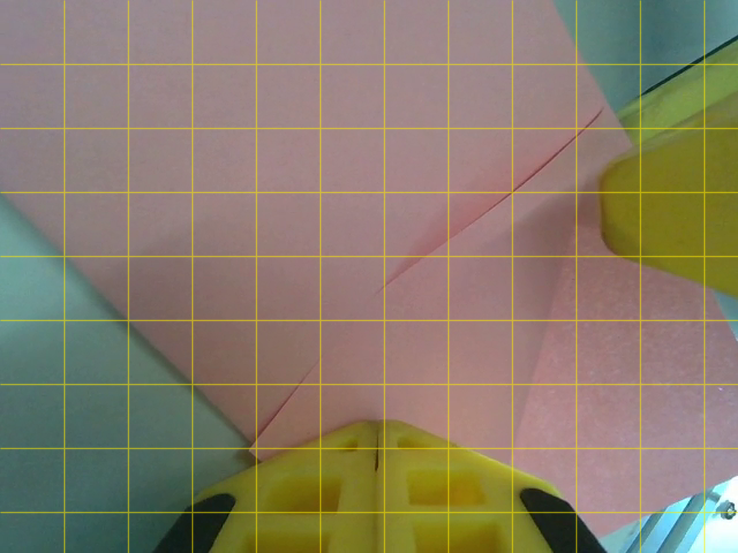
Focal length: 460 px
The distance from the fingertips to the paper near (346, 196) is 5.1 centimetres.
